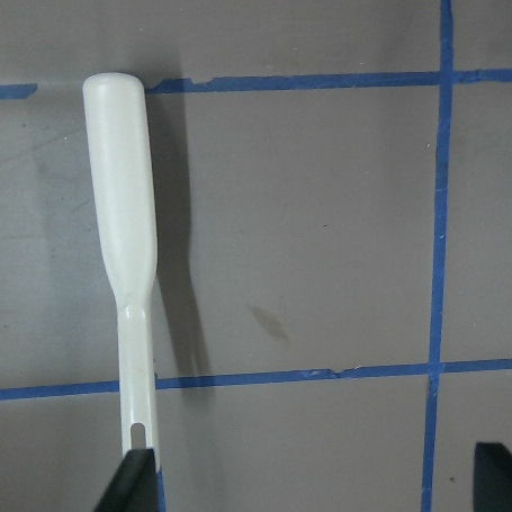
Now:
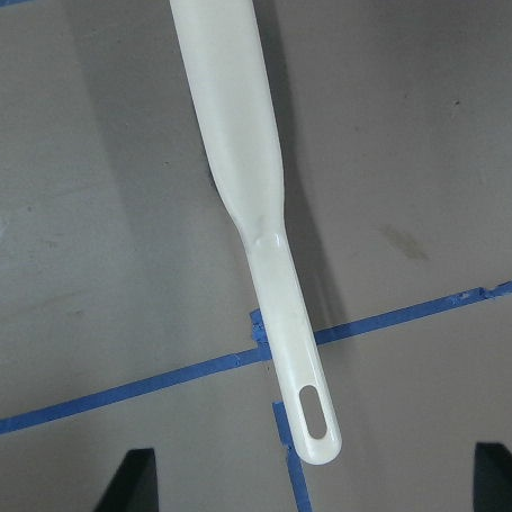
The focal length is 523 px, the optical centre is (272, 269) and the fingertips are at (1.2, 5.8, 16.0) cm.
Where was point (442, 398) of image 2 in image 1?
[285, 451]
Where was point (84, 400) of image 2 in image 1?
[0, 392]
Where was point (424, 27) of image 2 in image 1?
[305, 166]
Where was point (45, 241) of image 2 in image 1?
out of view
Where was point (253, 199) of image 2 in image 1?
[126, 278]
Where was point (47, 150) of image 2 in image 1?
[0, 205]
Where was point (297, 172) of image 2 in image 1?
[187, 255]
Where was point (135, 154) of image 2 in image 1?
[65, 220]
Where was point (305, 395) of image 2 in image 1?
[134, 429]
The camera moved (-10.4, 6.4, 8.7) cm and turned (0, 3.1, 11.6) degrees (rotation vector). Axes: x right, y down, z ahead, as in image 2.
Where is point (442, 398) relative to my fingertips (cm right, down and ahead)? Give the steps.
Match in image 1: (285, 451)
Lens distortion: small
Without the rotation = (285, 451) rotated by (0, -3.1, -11.6) degrees = (293, 447)
Parallax in x = 293 - 442 = -149 px
Pixels from centre = 293 - 272 = 21 px
Depth = (focal length * move right - pixels from centre * move ahead) / parallax = (523 * (-10.4) - 21 * 8.7) / (-149) = (-5439.2 - 182.7) / (-149) = -5621.9 / (-149) = 37.7 cm
Right of the camera = (x - centre x) * depth / focal length = (442 - 272) * 37.7 / 523 = 12.3 cm
Down from the camera = (y - centre y) * depth / focal length = (398 - 269) * 37.7 / 523 = 9.3 cm
From the fingertips = (right, down, depth) - fingertips = (12.3, 9.3, 37.7) - (1.2, 5.8, 16.0) = (11.1, 3.5, 21.7) cm
Between the fingers? no
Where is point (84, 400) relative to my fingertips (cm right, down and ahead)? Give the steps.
Match in image 1: (0, 392)
Lens distortion: small
Without the rotation = (0, 392) rotated by (0, -3.1, -11.6) degrees = (-5, 452)
Parallax in x = -5 - 84 = -89 px
Pixels from centre = -5 - 272 = -277 px
Depth = (focal length * move right - pixels from centre * move ahead) / parallax = (523 * (-10.4) - (-277) * 8.7) / (-89) = (-5439.2 - (-2409.9)) / (-89) = -3029.3 / (-89) = 34.0 cm
Right of the camera = (x - centre x) * depth / focal length = (84 - 272) * 34.0 / 523 = -12.2 cm
Down from the camera = (y - centre y) * depth / focal length = (400 - 269) * 34.0 / 523 = 8.5 cm
From the fingertips = (right, down, depth) - fingertips = (-12.2, 8.5, 34.0) - (1.2, 5.8, 16.0) = (-13.4, 2.7, 18.0) cm
Between the fingers? no
